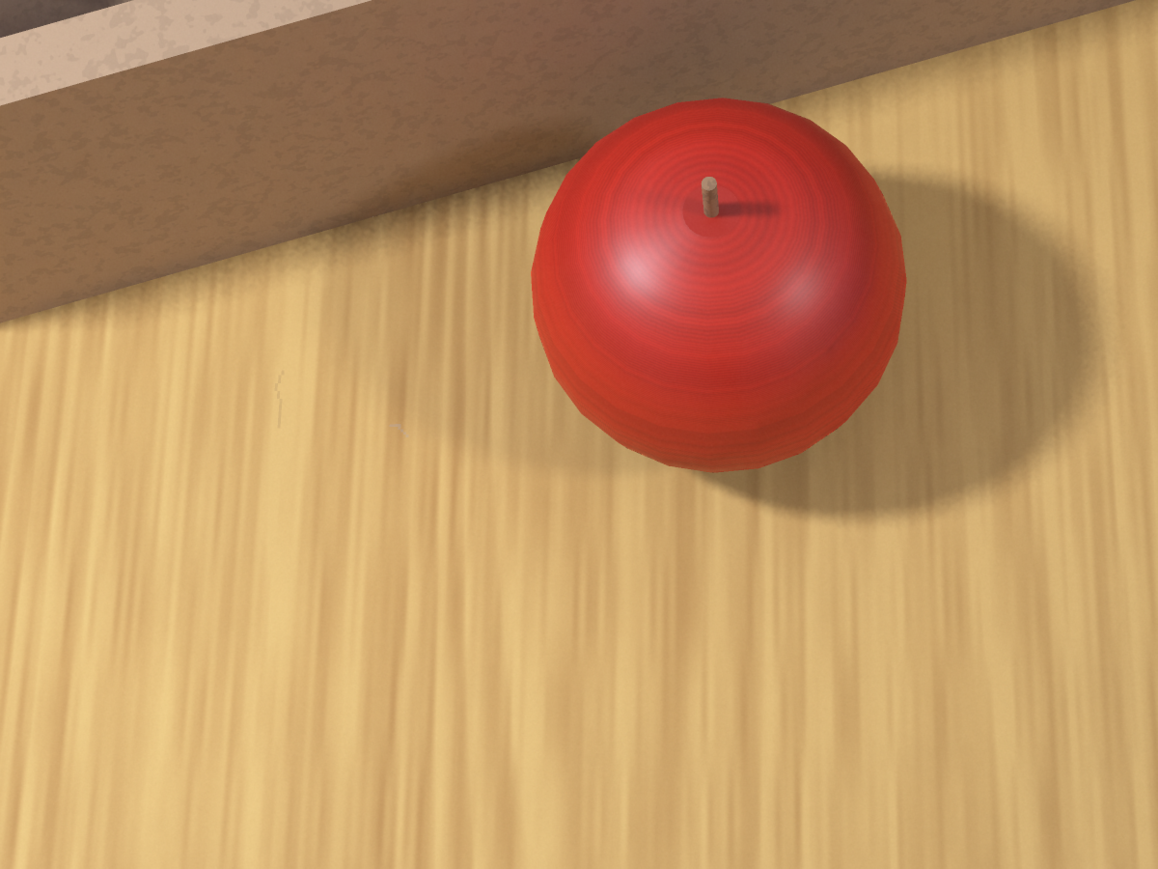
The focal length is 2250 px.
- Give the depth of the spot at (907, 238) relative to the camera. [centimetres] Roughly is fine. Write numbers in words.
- Forty-three centimetres
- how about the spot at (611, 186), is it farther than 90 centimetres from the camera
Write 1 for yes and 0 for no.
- 0
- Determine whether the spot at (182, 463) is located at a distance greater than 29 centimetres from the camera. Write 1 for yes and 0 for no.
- 1
